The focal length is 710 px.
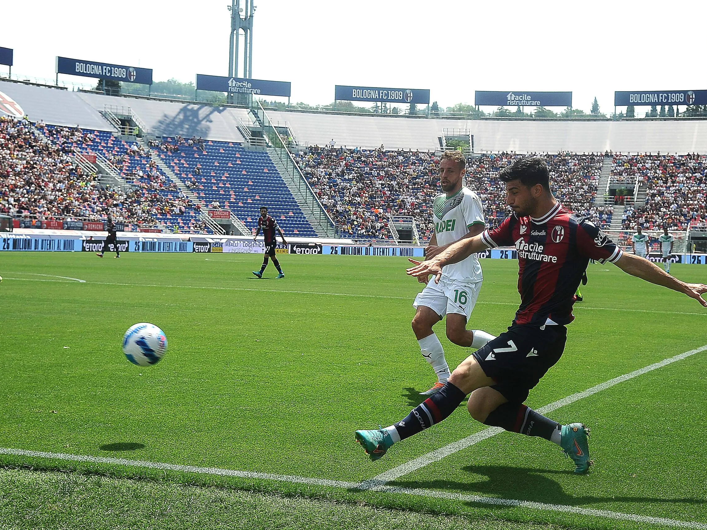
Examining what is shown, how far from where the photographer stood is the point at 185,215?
56.1m

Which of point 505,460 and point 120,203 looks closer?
point 505,460

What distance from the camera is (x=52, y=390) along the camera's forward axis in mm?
6722

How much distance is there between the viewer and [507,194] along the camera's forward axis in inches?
200

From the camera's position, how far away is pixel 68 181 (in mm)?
52346

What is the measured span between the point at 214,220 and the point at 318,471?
53.6 metres

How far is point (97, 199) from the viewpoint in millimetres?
52109

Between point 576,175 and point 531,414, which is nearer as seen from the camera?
point 531,414

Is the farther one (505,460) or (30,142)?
(30,142)

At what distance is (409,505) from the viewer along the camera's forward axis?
13.4 feet

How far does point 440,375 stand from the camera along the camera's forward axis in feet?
24.2

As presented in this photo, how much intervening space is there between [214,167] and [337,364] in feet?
191

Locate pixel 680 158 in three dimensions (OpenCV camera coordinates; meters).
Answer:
(30.91, -10.03, 67.62)

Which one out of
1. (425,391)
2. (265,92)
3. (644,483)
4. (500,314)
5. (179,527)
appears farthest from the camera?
(265,92)

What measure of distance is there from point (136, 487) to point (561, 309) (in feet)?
9.71

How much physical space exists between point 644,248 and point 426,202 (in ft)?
110

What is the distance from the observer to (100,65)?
70.4m

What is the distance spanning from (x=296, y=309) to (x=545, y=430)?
32.2ft

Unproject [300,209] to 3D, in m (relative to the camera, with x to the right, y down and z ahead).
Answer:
(-4.71, -4.87, 62.88)

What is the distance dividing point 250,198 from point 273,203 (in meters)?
2.06

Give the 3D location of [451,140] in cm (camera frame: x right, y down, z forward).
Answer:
(1057, -1353, 7725)

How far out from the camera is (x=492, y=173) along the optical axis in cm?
7021

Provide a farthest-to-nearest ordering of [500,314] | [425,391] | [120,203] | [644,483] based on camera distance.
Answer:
1. [120,203]
2. [500,314]
3. [425,391]
4. [644,483]
